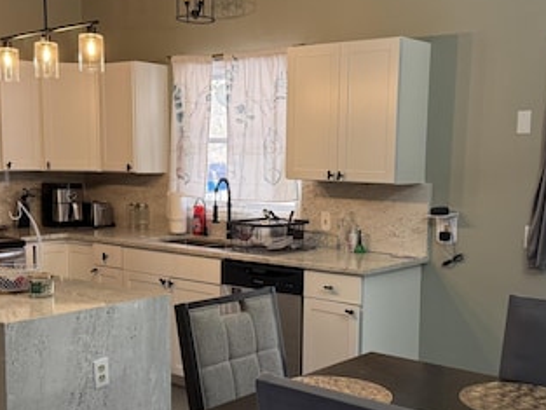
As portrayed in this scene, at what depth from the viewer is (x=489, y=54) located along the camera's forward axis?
4138 millimetres

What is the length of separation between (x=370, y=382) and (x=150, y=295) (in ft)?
3.90

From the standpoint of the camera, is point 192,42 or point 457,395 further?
point 192,42

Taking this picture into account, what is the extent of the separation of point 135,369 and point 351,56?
2121 mm

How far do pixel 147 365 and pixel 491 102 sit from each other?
2278mm

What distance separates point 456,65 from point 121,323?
7.69 feet

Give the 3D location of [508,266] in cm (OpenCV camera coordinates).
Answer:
(127, 33, 410)

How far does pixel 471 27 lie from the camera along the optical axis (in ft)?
13.8

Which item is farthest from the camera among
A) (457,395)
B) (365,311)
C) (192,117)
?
(192,117)

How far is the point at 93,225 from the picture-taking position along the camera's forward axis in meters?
6.03

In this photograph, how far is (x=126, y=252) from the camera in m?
5.15

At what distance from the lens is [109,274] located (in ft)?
17.3

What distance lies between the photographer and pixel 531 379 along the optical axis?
8.78ft

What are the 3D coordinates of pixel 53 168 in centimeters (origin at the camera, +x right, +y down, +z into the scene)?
(-161, -26, 567)

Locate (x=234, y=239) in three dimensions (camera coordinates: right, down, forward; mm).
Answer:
(-251, 231, 5029)

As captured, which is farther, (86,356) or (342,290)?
(342,290)

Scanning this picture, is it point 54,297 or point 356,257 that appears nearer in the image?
point 54,297

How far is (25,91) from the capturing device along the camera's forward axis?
556 centimetres

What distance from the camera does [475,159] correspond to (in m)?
4.20

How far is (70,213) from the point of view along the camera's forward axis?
6.00 meters

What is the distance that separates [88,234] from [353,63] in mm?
2370

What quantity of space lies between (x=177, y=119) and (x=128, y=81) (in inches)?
17.1

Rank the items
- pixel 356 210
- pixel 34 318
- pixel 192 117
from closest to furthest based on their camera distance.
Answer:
1. pixel 34 318
2. pixel 356 210
3. pixel 192 117
